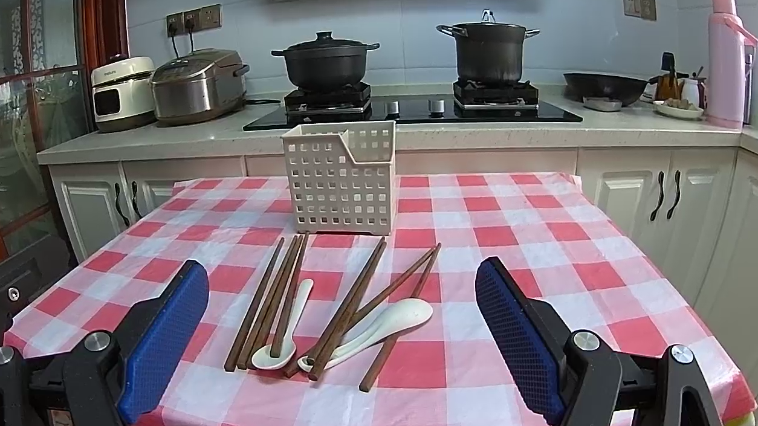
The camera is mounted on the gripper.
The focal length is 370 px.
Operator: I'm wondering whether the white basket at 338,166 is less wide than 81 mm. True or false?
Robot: False
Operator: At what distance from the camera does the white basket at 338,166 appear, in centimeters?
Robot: It's 49.7 cm away.
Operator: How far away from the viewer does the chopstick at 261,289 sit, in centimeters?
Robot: 40.8 cm from the camera.
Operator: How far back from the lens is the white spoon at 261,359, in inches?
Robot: The white spoon at 261,359 sits about 11.5 in away.
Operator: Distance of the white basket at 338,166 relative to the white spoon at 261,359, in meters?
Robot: roughly 0.275 m
